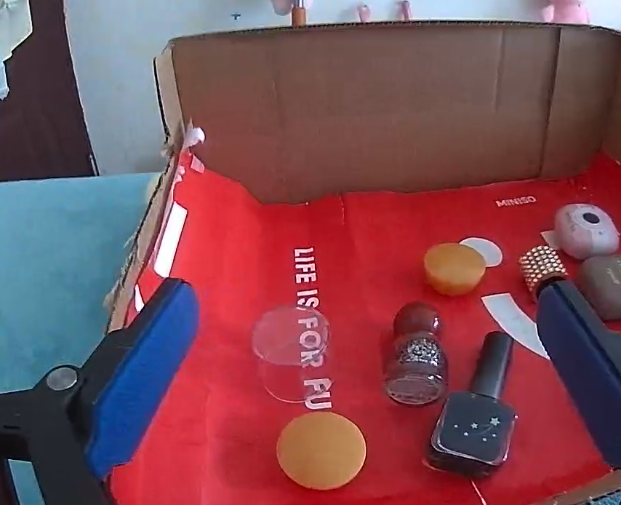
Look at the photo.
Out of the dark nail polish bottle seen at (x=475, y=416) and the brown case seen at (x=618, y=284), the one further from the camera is the brown case.
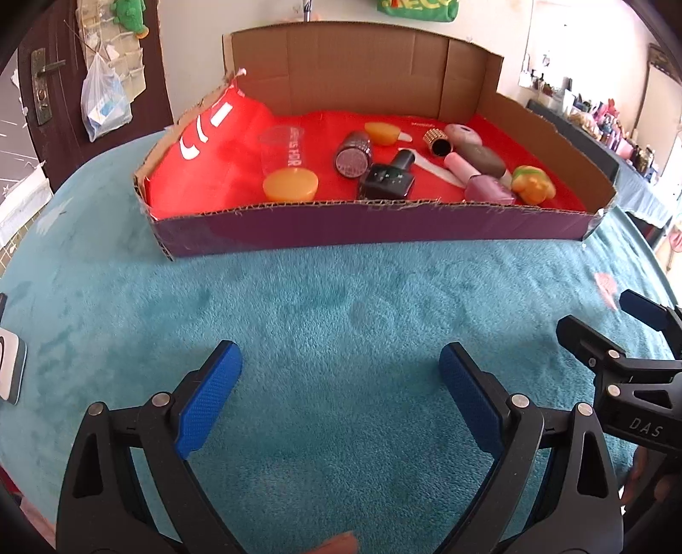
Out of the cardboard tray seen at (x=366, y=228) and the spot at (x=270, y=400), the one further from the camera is the cardboard tray seen at (x=366, y=228).
